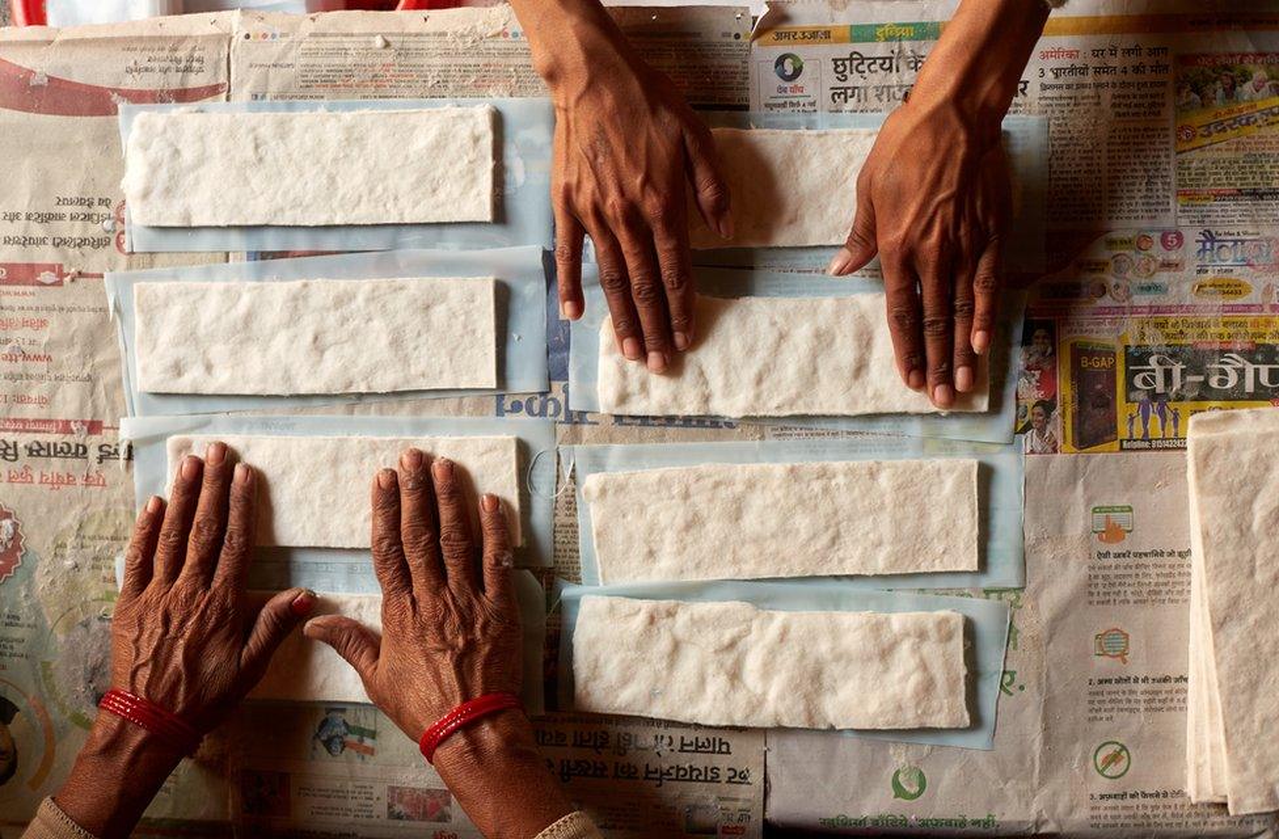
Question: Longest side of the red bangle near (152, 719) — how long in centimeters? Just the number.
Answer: 6.3

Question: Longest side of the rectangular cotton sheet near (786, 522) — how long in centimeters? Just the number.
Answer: 23.2

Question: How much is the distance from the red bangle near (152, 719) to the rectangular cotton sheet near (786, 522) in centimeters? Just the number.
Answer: 39.7

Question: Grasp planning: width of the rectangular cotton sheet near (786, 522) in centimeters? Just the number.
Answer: 6.7

